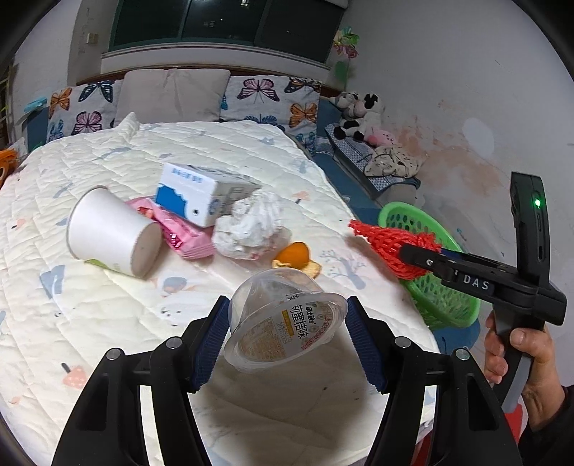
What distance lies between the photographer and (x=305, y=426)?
4.86 inches

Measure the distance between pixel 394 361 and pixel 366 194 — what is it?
1.136m

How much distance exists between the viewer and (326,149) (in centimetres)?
133.0

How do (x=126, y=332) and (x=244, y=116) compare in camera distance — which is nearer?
(x=126, y=332)

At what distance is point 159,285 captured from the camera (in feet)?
0.571

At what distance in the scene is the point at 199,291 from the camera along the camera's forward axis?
0.598 ft

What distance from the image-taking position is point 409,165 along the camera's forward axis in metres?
0.919

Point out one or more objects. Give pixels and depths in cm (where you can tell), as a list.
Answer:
- milk carton (201, 193): 16.4 cm
- paper cup (111, 236): 13.8 cm
- pink wrapper (183, 236): 18.6 cm
- clear plastic jelly cup (283, 323)
- green mesh basket (448, 300)
- net (390, 247)

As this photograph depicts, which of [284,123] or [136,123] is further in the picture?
[284,123]

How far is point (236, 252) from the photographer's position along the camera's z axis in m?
0.166

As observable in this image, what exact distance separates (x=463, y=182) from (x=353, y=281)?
0.945 meters

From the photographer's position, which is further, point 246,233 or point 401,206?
point 401,206

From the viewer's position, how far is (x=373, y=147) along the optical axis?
1081mm

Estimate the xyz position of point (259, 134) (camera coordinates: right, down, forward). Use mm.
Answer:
(-63, -263, 481)

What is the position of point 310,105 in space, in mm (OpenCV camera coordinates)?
(141, -792, 1076)

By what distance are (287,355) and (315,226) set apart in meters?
0.189

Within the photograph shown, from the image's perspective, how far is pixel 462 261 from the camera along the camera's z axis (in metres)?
0.122

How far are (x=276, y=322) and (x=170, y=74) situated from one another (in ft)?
4.058
